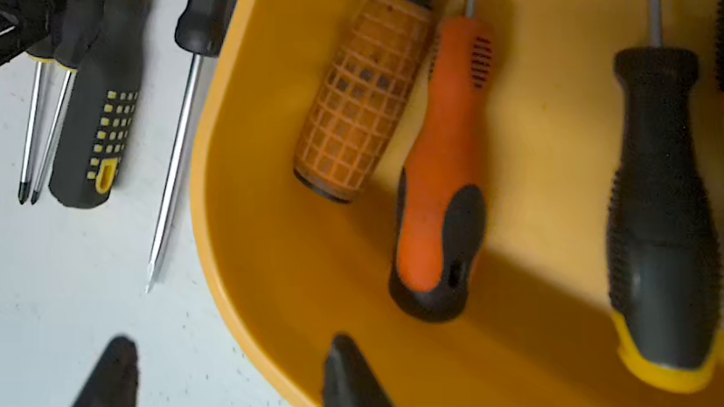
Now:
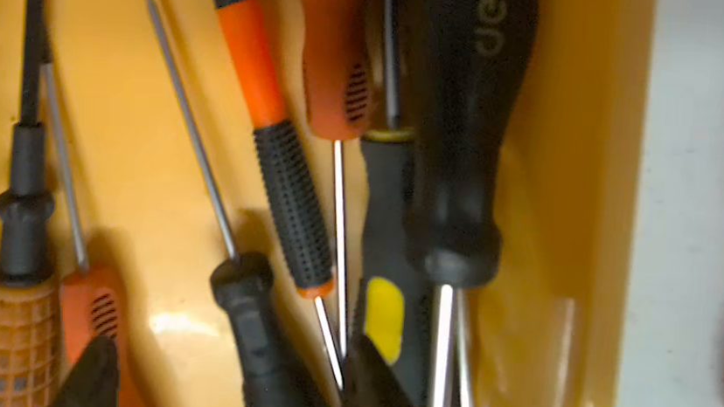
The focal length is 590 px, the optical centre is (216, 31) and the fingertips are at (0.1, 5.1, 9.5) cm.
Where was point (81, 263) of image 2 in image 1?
[467, 11]
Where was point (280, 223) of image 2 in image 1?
out of view
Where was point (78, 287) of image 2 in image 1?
[463, 22]
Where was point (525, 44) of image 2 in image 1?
out of view
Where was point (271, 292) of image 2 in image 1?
[693, 85]
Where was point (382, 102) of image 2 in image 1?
out of view
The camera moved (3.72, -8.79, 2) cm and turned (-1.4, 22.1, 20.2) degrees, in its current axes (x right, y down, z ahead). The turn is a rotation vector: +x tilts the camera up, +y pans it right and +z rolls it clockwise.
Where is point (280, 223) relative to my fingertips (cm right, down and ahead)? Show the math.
Same point in image 1: out of view, so can't triangulate
Depth ≈ 15.9 cm
Right of the camera ≈ 1.7 cm
Down from the camera ≈ 4.8 cm
Offset = (right, down, depth) − fingertips = (1.7, 4.8, 15.9) − (0.1, 5.1, 9.5) = (1.6, -0.3, 6.4) cm
Between the fingers? no
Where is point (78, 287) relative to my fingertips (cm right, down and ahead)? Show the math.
Same point in image 1: (463, 22)
Lens distortion: small
Without the rotation = (463, 22) rotated by (1.4, -22.1, -20.2) degrees = (208, -31)
Disparity in y = -31 − 287 = -318 px
Pixels from centre = -31 − 31 = -62 px
Depth = (focal length × move down − pixels from centre × move ahead) / disparity = (590 × (-8.79) − (-62) × 2) / (-318) = (-5186.1 − (-124)) / (-318) = -5062.1 / (-318) = 15.9 cm
Right of the camera ≈ -3.8 cm
Down from the camera ≈ 6.5 cm
Offset = (right, down, depth) − fingertips = (-3.8, 6.5, 15.9) − (0.1, 5.1, 9.5) = (-3.9, 1.4, 6.4) cm
Between the fingers? no
